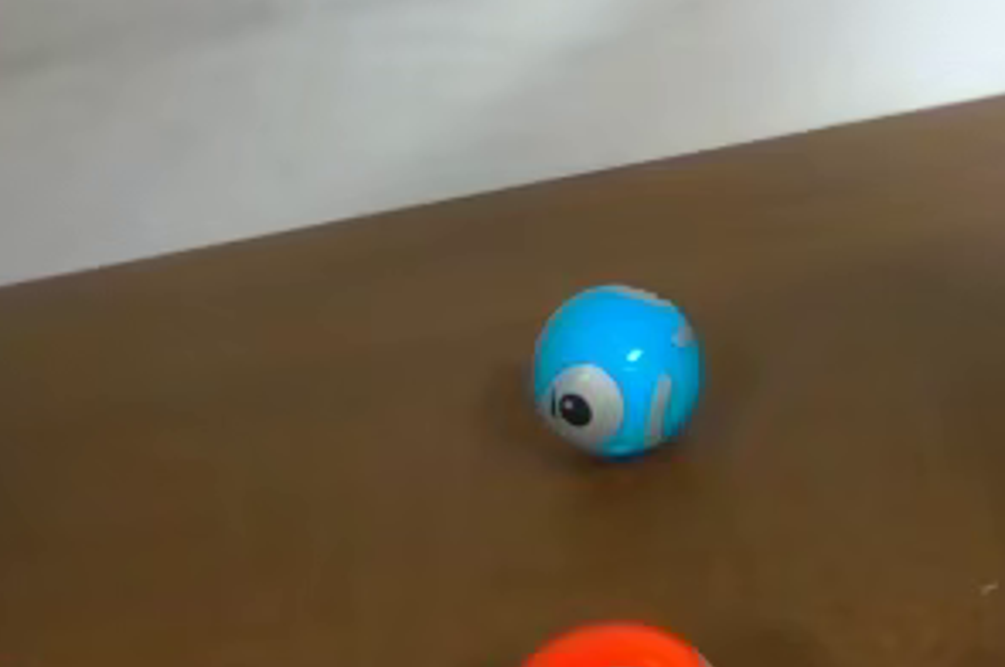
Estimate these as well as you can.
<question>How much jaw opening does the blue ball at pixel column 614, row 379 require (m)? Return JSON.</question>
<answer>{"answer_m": 0.057}</answer>
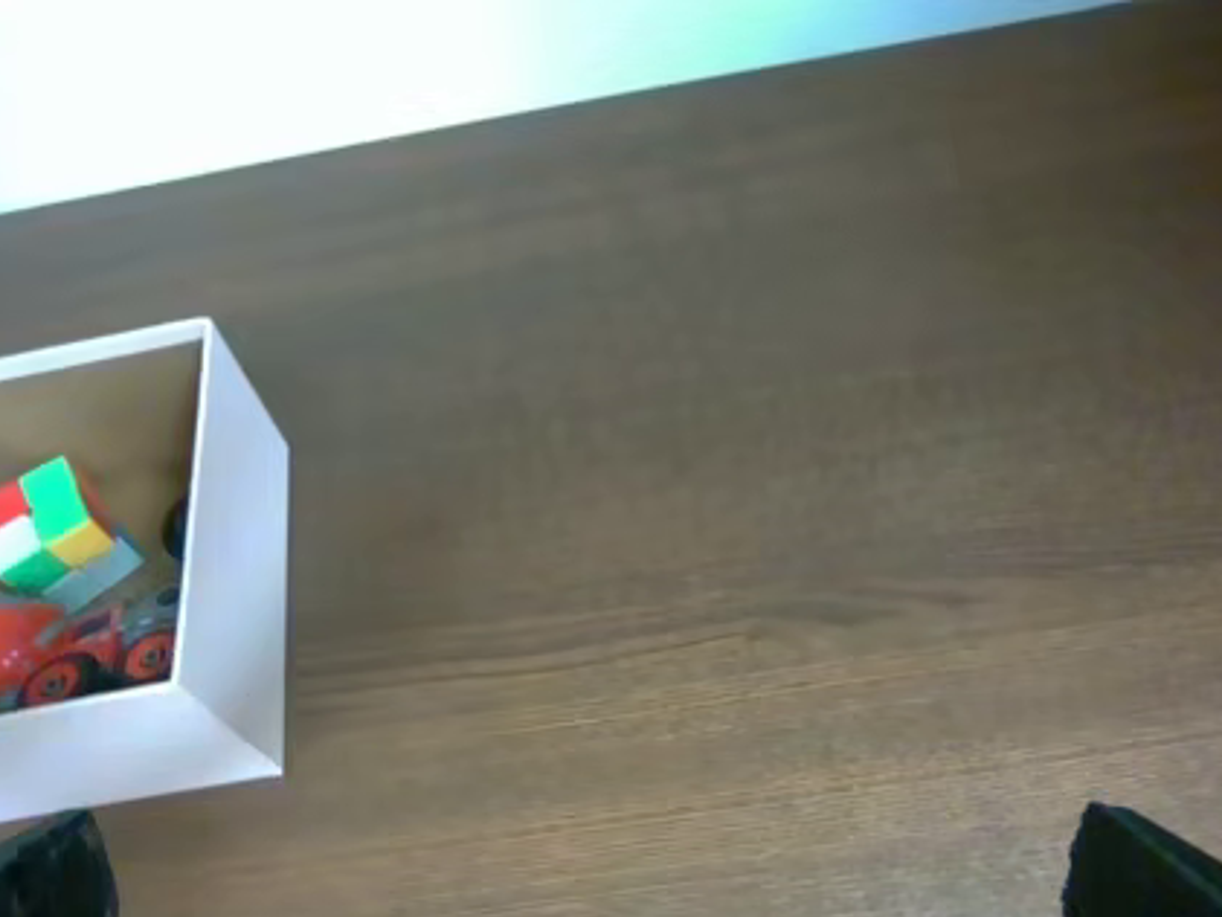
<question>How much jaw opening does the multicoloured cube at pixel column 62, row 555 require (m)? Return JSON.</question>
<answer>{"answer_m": 0.053}</answer>
